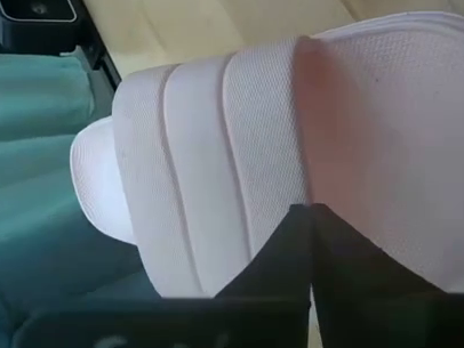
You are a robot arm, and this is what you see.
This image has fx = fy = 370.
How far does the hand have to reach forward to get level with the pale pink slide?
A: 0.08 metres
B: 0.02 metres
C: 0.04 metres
B: 0.02 metres
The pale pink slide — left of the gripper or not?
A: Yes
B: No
B: No
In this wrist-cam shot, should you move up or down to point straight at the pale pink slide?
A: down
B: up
B: up
